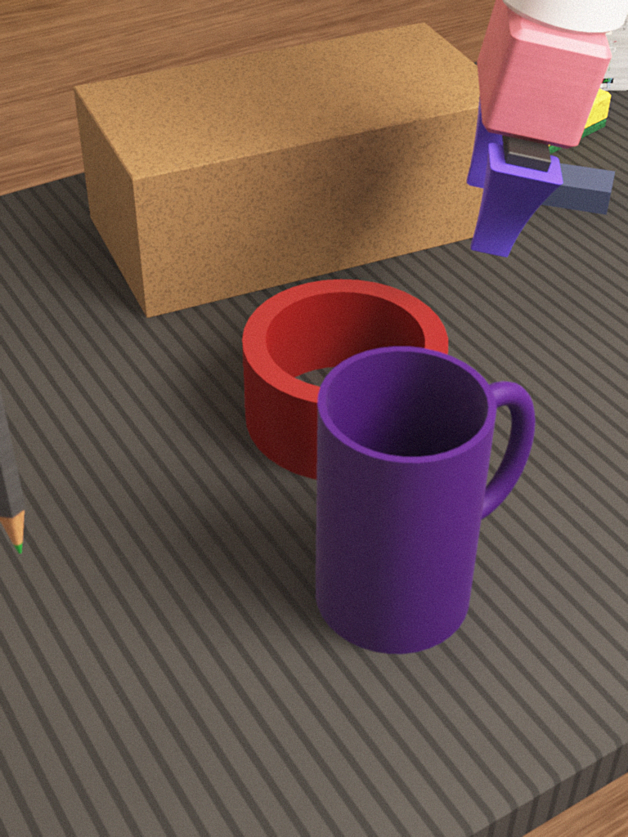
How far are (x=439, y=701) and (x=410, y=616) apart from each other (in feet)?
0.116

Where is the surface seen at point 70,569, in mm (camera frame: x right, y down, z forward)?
(-106, 66, 531)

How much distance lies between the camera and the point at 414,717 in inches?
18.68

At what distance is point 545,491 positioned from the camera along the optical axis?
1.866ft

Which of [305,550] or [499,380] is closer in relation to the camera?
[305,550]

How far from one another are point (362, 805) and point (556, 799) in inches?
3.03

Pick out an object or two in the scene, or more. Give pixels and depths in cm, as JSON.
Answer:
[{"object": "mug", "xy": [407, 505], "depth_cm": 44.0}]

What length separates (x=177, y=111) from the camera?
2.176 feet

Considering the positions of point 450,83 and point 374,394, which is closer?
point 374,394

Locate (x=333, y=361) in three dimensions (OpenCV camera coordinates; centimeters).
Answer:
(1.0, -3.0, 63.5)

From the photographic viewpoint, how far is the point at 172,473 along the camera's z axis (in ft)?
1.890

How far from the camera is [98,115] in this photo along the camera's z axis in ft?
2.163

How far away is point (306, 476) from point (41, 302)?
0.204 m

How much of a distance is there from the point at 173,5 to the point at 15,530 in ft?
8.747

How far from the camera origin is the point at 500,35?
0.527 m

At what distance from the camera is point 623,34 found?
0.848 metres

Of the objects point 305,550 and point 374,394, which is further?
point 305,550

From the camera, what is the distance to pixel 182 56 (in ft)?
8.627
